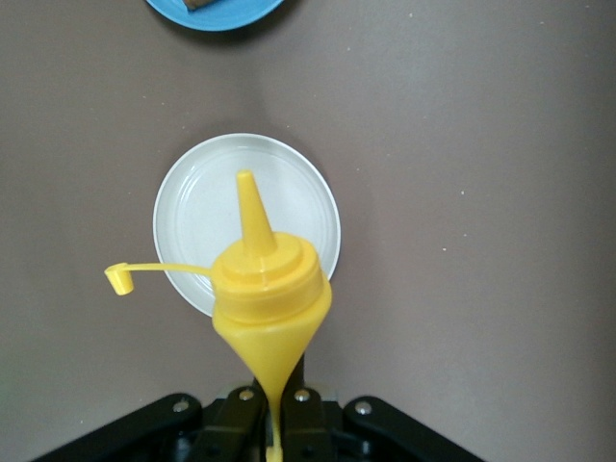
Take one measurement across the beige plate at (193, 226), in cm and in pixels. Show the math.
Actual size: about 18.6 cm
Edge pixels: (158, 195), (336, 209)
Apparent size = sqrt((336 - 158)^2 + (209 - 195)^2) = 179 px
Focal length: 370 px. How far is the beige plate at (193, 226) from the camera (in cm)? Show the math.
Depth = focal length * actual size / apparent size = 370 * 18.6 / 179 = 38.4 cm
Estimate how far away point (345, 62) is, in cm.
35.7
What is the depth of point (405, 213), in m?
0.38
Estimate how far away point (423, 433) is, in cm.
9.9
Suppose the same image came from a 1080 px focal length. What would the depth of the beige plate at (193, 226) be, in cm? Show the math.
Depth = focal length * actual size / apparent size = 1080 * 18.6 / 179 = 112.2 cm
